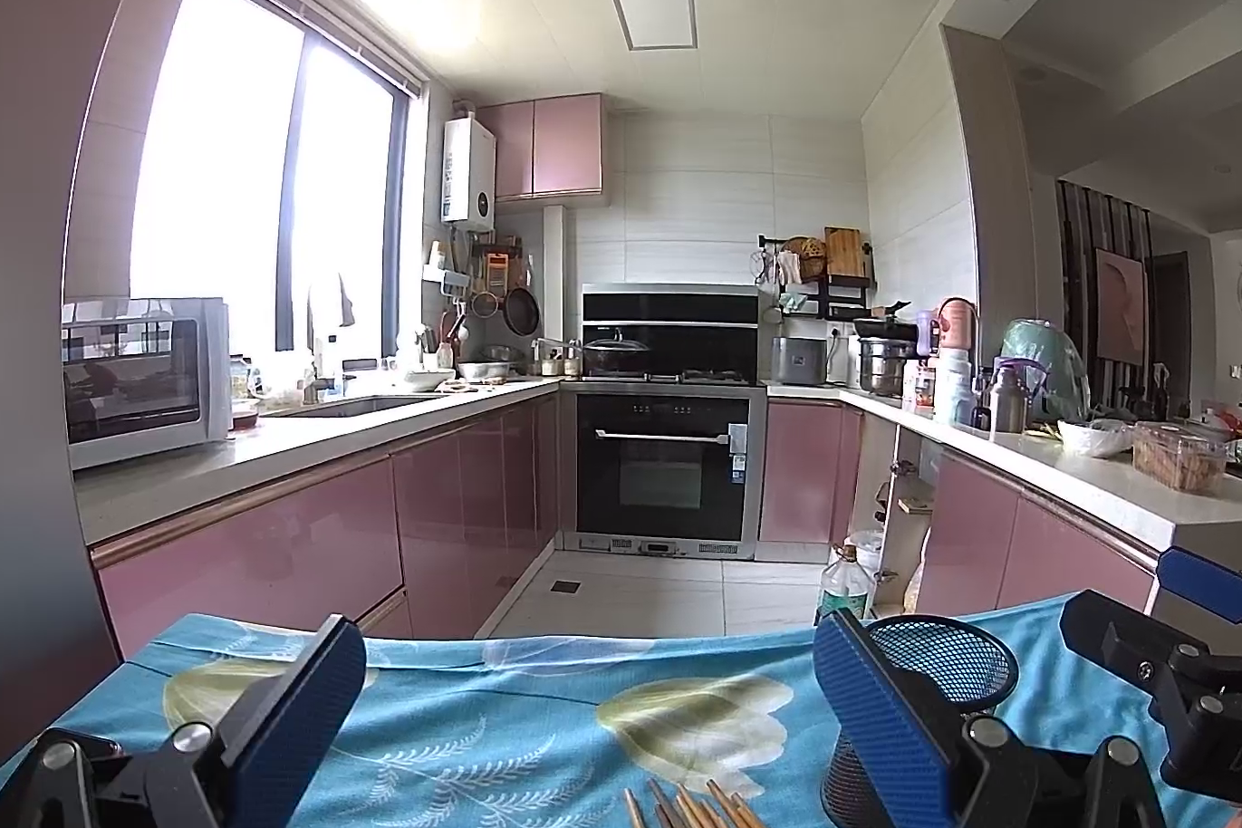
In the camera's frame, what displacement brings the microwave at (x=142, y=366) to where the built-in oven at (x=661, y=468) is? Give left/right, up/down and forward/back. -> right 101.8 cm, down 18.7 cm, forward 181.5 cm
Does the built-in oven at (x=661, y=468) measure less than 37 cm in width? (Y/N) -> N
